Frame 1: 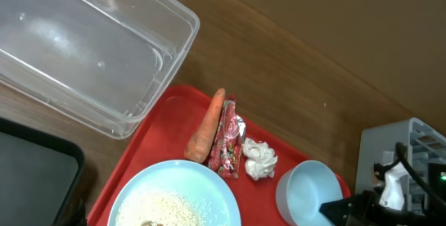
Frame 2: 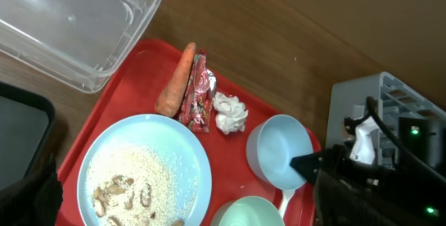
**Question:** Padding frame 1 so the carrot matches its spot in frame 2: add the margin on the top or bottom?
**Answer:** bottom

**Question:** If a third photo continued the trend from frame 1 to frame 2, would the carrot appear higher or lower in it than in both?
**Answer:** higher

